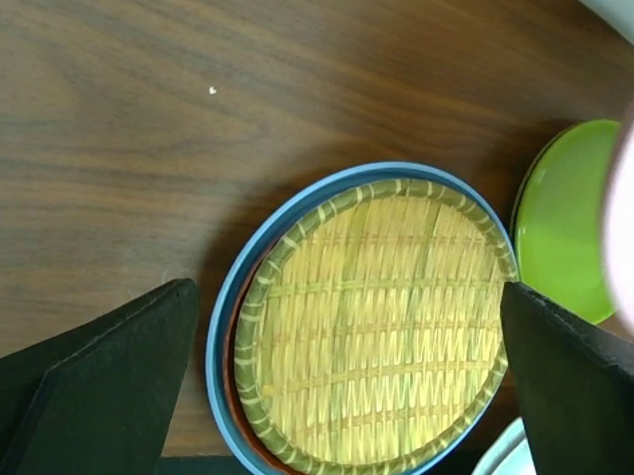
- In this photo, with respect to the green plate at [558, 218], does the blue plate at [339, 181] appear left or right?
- Left
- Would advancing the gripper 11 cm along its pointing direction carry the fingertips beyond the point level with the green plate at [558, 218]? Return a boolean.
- False
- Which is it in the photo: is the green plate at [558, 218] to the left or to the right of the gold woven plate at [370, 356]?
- Right
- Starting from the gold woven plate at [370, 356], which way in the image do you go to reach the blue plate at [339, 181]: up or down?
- Up
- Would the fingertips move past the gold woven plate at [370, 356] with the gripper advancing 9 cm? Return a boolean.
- True
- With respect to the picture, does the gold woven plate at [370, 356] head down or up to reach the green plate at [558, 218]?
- Up
